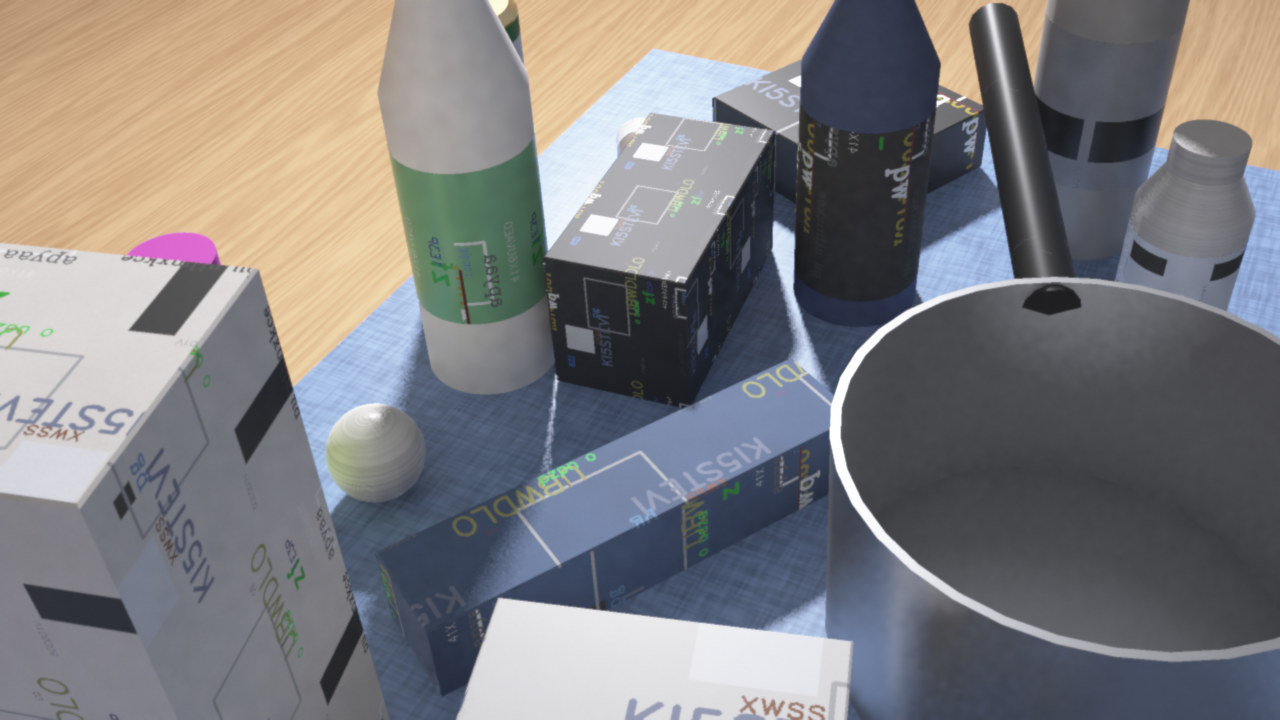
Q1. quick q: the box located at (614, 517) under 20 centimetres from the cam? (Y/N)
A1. N

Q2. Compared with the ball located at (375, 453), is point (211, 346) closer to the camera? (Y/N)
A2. Y

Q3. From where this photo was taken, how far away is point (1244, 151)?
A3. The estimated depth of point (1244, 151) from the camera is 51.4 centimetres.

